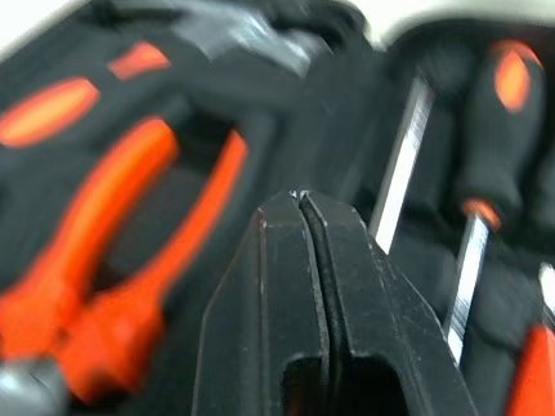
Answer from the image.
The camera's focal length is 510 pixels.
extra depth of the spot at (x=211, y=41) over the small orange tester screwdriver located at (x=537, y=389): 9.6 cm
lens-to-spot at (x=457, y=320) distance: 12.5 cm
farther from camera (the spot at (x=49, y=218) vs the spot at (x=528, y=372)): the spot at (x=49, y=218)
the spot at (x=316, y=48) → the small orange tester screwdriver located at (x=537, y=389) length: 14.6 cm
